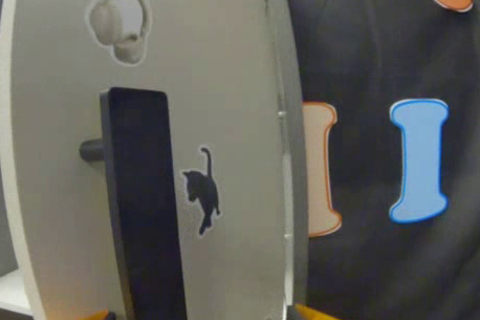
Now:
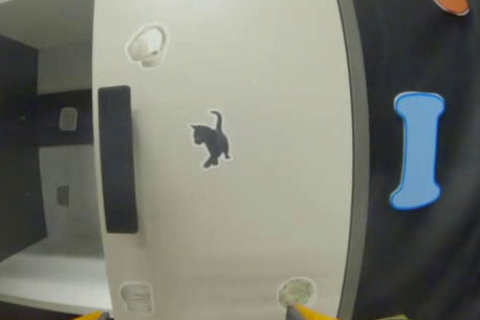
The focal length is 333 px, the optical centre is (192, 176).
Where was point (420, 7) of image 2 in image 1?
[418, 7]
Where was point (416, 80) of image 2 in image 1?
[414, 86]
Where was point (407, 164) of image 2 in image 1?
[407, 175]
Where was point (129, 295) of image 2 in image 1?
hidden
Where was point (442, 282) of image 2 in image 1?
[452, 295]
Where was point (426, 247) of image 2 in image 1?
[432, 259]
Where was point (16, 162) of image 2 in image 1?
hidden
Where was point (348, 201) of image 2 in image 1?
[286, 232]
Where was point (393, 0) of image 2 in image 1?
[386, 2]
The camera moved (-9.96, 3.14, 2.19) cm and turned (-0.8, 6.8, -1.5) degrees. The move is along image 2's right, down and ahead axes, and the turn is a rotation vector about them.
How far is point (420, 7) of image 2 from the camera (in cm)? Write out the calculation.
Same point in image 1: (418, 7)
Lens distortion: too large to triangulate
Depth ≈ 58.5 cm
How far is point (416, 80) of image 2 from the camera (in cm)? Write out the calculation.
Same point in image 1: (414, 86)
Lens distortion: too large to triangulate
Depth ≈ 62.7 cm
